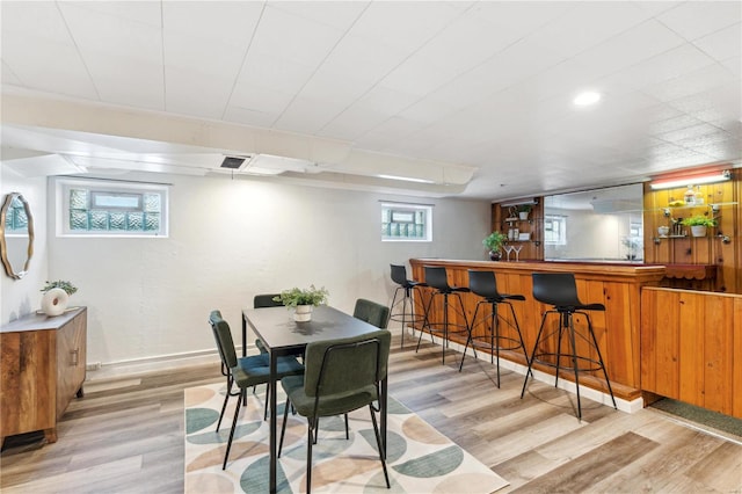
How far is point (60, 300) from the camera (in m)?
2.902
